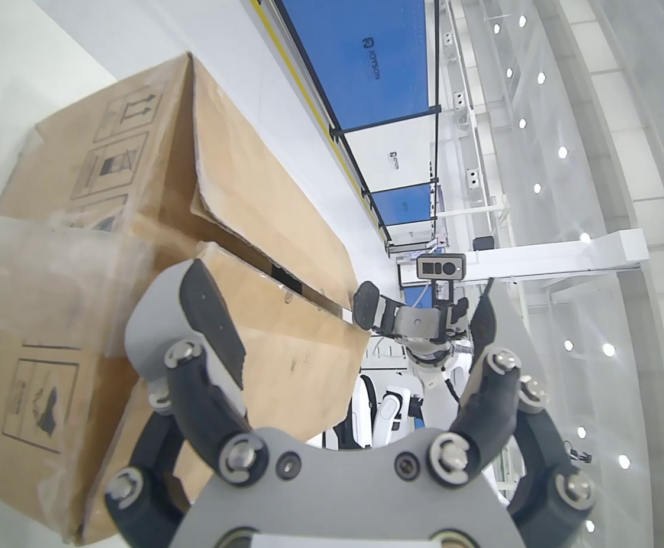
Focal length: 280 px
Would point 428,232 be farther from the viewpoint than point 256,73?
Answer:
yes
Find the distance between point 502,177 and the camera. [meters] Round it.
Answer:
Estimated at 6.7 m.
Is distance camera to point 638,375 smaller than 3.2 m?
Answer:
no
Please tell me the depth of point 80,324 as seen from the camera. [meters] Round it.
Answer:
Approximately 0.1 m.
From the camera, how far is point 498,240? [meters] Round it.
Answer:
About 6.6 m from the camera.
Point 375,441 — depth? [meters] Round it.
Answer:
Point 375,441 sits about 2.1 m away.
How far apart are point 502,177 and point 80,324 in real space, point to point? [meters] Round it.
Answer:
Roughly 8.2 m.
